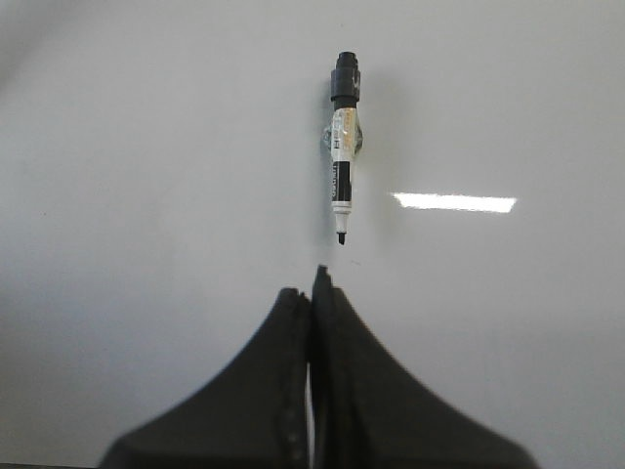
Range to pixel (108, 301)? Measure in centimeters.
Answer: Its depth is about 35.7 centimeters.
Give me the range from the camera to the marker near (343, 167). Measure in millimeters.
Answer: Estimated at 335 millimeters.
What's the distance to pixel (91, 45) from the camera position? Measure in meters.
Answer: I'd estimate 0.370 meters.
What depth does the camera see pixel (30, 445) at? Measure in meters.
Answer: About 0.351 meters.
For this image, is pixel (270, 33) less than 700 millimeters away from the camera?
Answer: yes
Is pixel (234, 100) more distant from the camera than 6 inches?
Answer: yes
